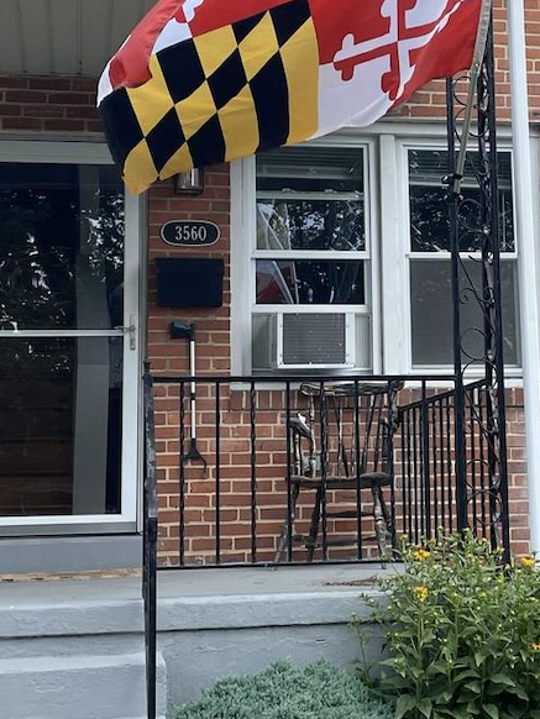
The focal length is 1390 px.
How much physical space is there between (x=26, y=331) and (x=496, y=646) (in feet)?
11.5

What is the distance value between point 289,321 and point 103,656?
2551 mm

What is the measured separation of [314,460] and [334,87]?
230 centimetres

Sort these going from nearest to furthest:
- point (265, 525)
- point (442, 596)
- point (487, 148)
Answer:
point (442, 596)
point (487, 148)
point (265, 525)

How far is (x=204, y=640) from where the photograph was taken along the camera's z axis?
536cm

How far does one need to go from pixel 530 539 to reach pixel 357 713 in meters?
1.43

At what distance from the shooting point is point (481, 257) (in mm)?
6796

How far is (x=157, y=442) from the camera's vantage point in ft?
24.1

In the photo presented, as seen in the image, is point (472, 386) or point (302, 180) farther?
point (302, 180)

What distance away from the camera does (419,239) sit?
7644 mm

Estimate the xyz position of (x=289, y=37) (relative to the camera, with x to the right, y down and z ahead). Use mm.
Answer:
(76, -1276, 5471)

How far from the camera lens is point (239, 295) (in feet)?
24.4

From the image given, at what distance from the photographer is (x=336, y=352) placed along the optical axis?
743cm

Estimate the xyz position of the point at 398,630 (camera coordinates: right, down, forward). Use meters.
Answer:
(0.47, 0.99, 5.12)

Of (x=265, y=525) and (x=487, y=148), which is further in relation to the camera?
(x=265, y=525)

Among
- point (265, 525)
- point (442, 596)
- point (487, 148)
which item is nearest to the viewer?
point (442, 596)

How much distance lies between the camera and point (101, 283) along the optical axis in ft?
24.9

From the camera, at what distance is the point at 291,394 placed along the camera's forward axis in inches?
288

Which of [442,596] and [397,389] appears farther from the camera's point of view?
[397,389]

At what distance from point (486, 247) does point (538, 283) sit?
1.51m

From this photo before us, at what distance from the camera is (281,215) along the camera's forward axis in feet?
25.0

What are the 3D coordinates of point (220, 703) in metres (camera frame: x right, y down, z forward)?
(-0.17, 1.19, 4.96)

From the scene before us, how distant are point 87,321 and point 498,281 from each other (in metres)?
2.58
